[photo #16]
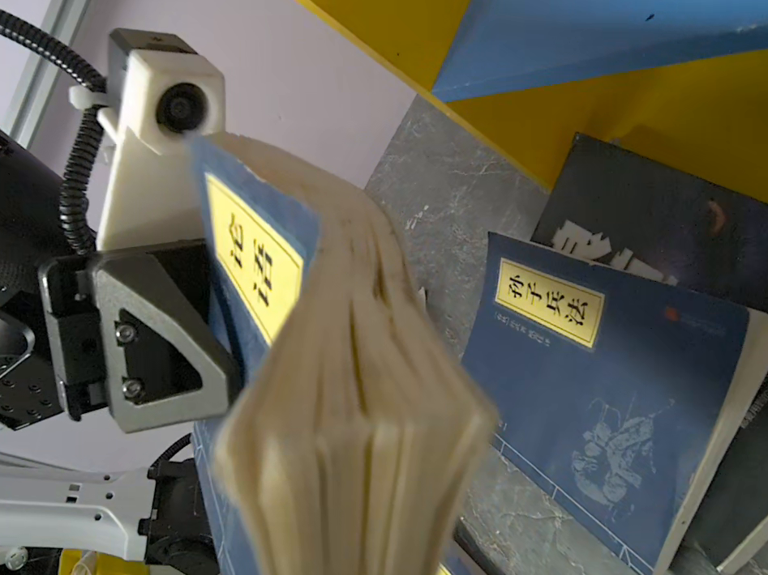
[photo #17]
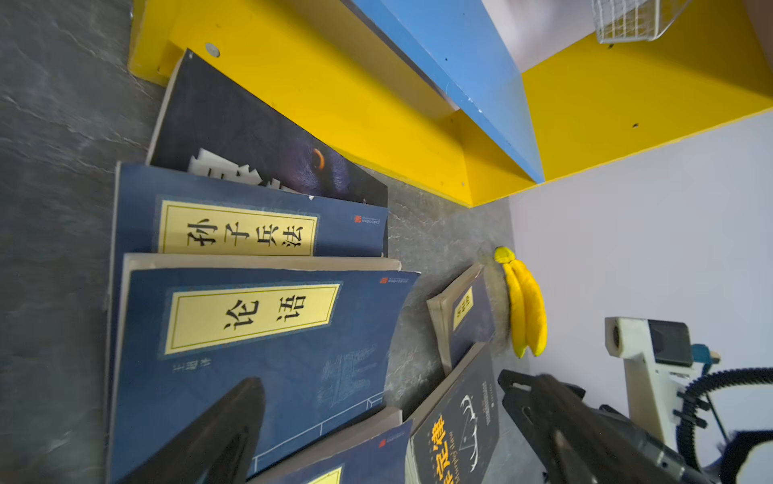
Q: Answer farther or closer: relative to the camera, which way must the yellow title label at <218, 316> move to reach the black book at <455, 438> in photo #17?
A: farther
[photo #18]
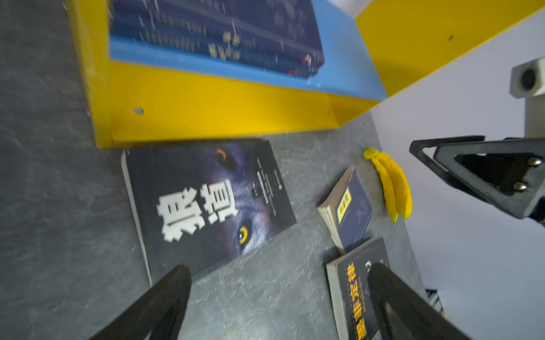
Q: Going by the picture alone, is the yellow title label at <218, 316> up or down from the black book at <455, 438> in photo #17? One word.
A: up
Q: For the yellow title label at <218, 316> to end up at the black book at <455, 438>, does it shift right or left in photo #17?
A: right
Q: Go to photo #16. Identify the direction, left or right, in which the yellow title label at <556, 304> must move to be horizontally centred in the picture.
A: left
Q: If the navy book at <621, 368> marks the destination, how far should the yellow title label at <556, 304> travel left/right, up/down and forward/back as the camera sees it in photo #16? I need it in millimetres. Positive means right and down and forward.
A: 17, 32, -47
